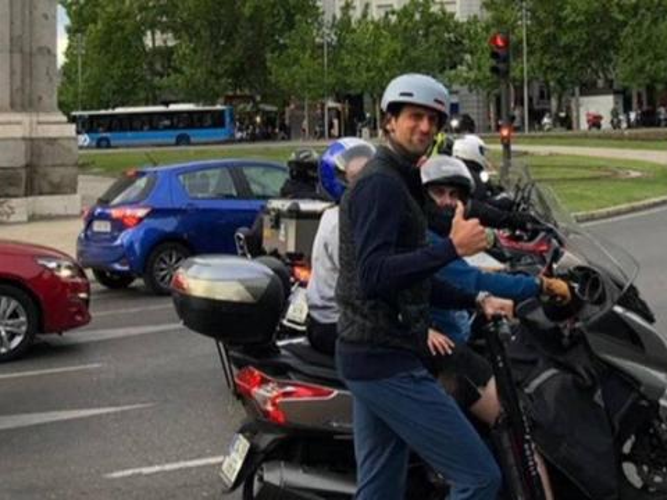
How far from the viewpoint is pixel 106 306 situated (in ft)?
43.6

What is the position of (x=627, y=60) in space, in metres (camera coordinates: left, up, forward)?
(-18.70, 12.07, 75.25)

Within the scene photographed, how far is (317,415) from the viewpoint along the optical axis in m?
4.62

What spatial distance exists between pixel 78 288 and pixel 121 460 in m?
3.68

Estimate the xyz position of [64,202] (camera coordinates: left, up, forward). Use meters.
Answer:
(5.27, 0.94, 22.86)

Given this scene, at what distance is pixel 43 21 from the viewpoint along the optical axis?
2274 cm

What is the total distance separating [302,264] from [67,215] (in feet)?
51.6

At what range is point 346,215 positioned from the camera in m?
3.83

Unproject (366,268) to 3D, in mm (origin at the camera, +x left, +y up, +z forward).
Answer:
(-103, -59, 3696)

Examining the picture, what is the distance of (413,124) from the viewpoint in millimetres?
3831

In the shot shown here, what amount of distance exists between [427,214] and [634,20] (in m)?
75.5

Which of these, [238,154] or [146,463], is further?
[238,154]

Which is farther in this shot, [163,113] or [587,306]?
[163,113]

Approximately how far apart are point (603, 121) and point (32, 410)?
74.4 metres

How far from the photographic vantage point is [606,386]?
483 centimetres

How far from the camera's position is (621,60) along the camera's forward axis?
76.1 metres

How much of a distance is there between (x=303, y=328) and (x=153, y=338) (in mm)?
4789

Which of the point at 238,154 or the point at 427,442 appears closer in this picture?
the point at 427,442

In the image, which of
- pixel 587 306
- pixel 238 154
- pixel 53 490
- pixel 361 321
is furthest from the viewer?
pixel 238 154

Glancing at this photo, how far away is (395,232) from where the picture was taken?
3.69 meters

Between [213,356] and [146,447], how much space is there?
111 inches

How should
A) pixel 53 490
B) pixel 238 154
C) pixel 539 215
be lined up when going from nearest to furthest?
pixel 53 490
pixel 539 215
pixel 238 154

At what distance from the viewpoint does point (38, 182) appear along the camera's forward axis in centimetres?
2255
